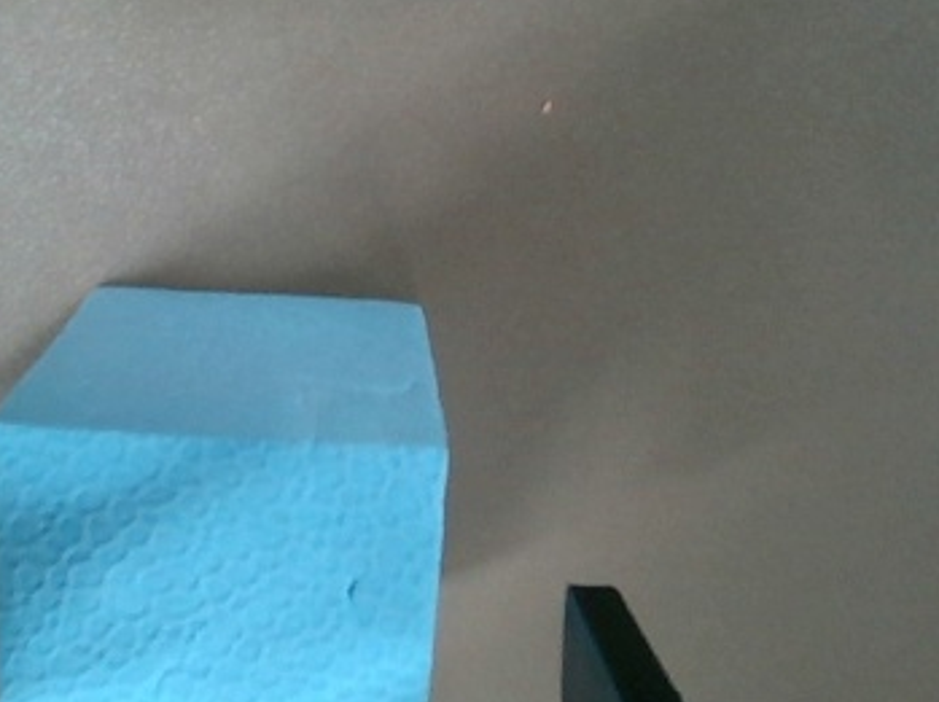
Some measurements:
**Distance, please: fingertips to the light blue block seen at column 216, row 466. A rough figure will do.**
0.05 metres

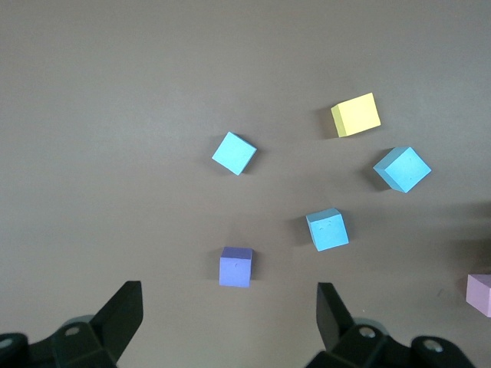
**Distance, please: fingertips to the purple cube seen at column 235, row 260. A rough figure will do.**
0.43 metres

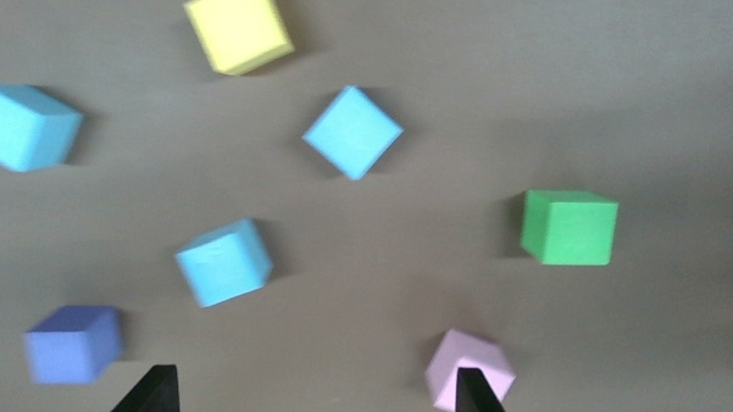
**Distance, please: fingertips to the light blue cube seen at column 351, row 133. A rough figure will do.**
0.28 metres

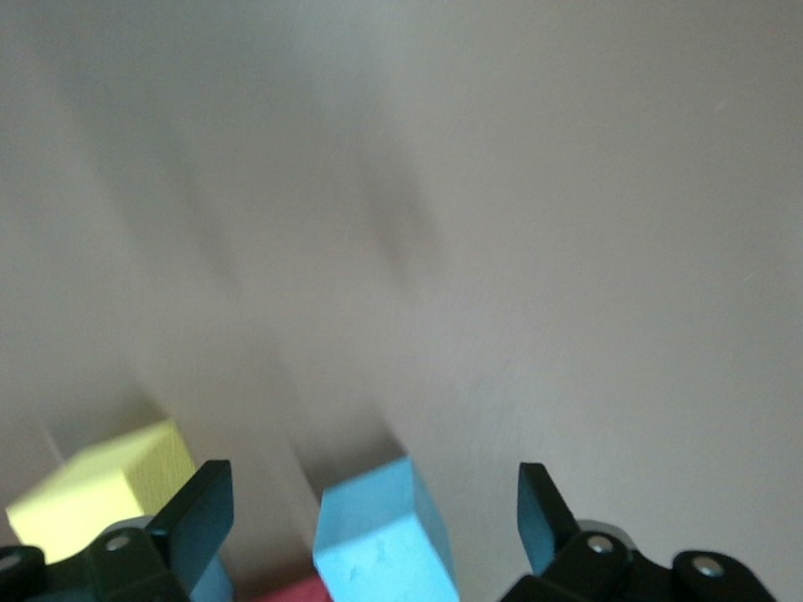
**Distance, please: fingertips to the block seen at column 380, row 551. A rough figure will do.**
0.09 metres

